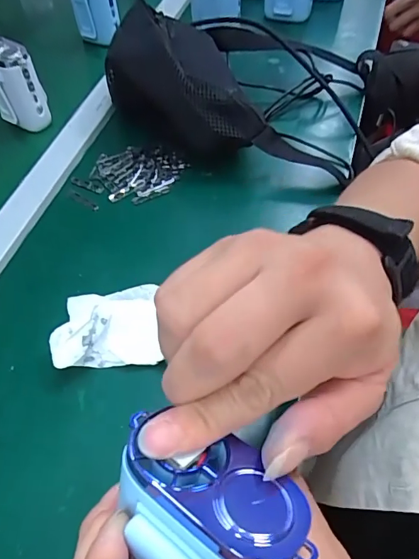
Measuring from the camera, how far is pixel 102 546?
0.114 metres

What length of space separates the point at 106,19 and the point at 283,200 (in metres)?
0.421

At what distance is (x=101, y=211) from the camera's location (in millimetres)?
452

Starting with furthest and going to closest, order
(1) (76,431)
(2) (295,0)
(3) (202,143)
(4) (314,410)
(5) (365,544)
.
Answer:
(2) (295,0)
(3) (202,143)
(1) (76,431)
(5) (365,544)
(4) (314,410)

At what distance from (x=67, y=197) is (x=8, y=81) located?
6.28 inches

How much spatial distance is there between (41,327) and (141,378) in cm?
10.6

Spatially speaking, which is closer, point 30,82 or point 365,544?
point 365,544

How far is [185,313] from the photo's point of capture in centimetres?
13.9

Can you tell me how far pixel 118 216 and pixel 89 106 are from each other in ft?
0.686

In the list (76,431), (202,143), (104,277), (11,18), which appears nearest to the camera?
(76,431)

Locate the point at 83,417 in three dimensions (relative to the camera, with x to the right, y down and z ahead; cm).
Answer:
(-9.7, 10.7, 30.1)

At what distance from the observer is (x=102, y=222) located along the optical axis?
44.0 cm

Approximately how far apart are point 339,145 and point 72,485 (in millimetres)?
439

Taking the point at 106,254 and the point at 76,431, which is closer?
the point at 76,431

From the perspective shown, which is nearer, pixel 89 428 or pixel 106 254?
pixel 89 428

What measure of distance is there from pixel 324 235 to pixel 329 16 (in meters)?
0.681

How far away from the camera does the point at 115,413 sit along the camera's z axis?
0.302m

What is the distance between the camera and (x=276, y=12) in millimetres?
677

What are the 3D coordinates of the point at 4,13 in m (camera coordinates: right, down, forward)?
(-0.409, -0.507, 0.909)

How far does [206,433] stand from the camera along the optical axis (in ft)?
0.436

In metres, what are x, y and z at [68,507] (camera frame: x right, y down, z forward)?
(-0.096, 0.156, 0.256)

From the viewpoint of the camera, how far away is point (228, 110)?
1.439 feet

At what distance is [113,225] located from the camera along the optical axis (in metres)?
0.436
